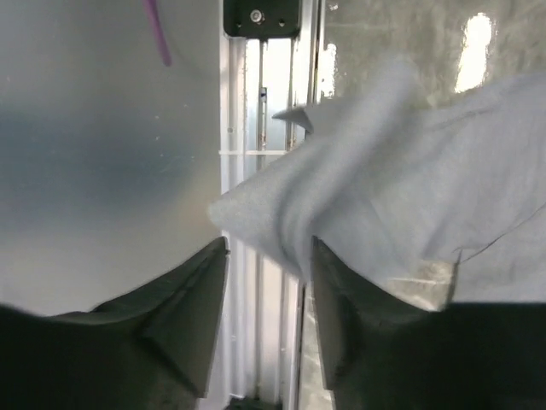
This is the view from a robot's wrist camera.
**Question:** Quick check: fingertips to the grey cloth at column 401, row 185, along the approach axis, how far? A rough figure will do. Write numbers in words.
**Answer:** Twelve centimetres.

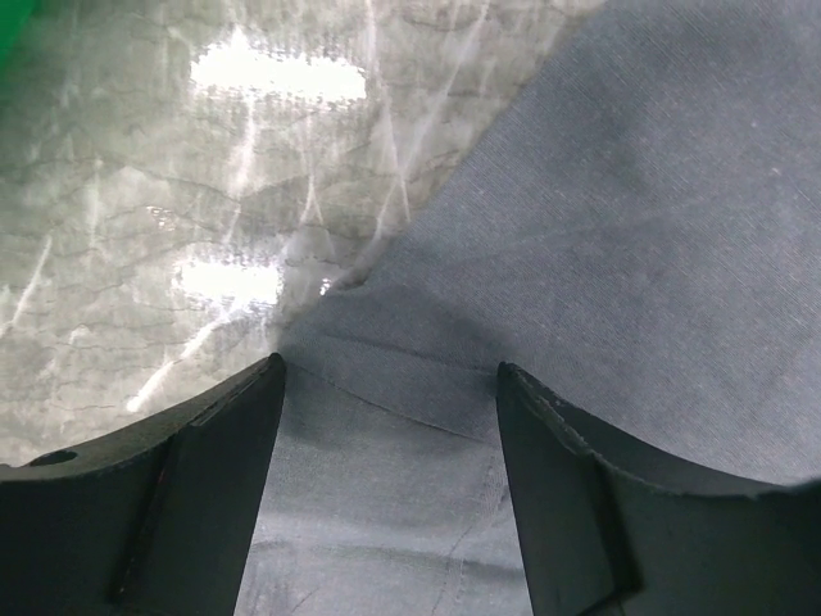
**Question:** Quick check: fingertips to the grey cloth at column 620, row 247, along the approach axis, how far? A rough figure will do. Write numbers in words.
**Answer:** Two centimetres.

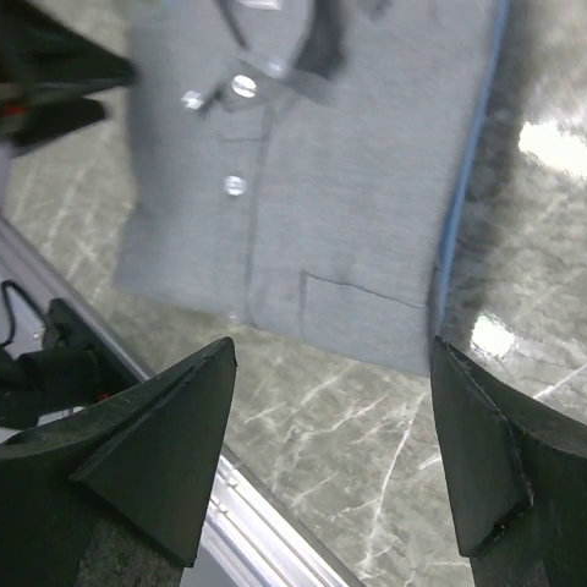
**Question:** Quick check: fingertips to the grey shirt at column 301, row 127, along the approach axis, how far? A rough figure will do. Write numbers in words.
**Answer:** Seventeen centimetres.

